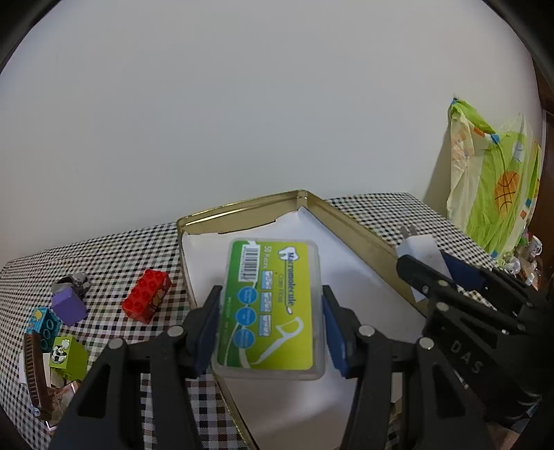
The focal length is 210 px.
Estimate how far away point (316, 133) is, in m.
0.333
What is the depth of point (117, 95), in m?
0.210
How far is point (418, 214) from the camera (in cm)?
36.1
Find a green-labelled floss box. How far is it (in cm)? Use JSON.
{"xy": [270, 335], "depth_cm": 9.2}
